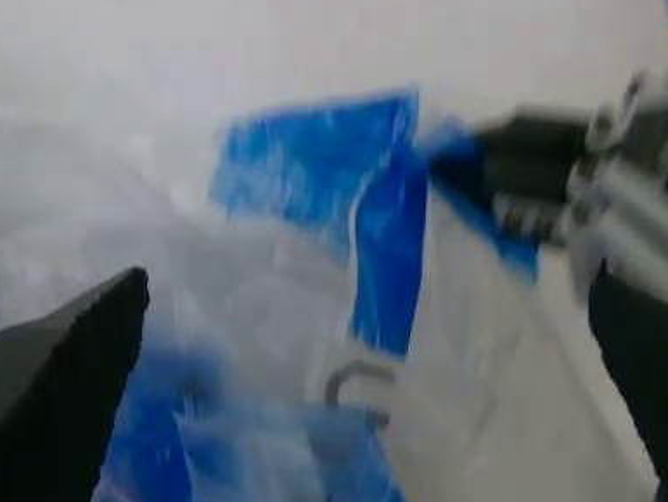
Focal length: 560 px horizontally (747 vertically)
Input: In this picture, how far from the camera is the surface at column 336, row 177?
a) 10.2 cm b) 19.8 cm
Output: b) 19.8 cm
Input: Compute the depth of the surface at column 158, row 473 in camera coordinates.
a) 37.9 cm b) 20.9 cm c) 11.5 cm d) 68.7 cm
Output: b) 20.9 cm
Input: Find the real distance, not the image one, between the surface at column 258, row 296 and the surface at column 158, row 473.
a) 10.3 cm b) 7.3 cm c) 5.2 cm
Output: b) 7.3 cm
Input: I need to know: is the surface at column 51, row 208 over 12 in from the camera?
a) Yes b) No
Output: b) No
